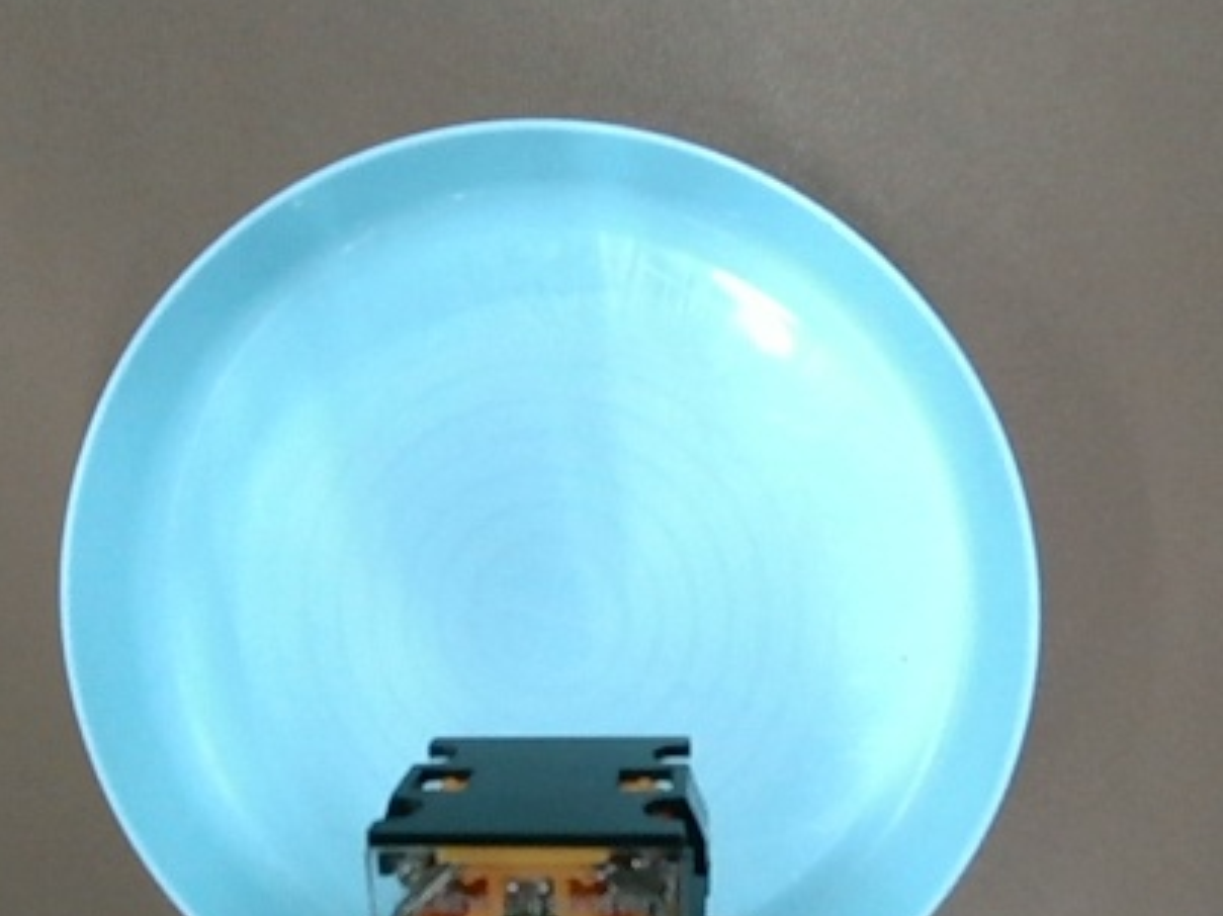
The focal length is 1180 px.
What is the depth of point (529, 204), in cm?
22.4
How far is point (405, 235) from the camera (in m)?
0.23
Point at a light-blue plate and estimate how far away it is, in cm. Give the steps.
Pixel: (538, 426)
Endpoints: (66, 550), (1036, 586)
Span in the image = sqrt((1036 - 66)^2 + (586 - 550)^2) = 971 px
Real span: about 18.4 cm
Depth = focal length * real span / span in the image = 1180 * 18.4 / 971 = 22.4 cm
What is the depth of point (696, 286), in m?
0.23
